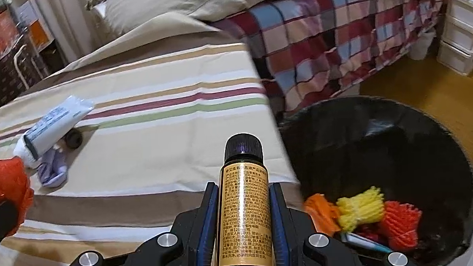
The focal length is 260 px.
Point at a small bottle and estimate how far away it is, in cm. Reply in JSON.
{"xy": [244, 223], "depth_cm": 9.7}
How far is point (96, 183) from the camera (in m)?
0.201
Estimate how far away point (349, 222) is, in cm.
31.1
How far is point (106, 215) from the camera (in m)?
0.176
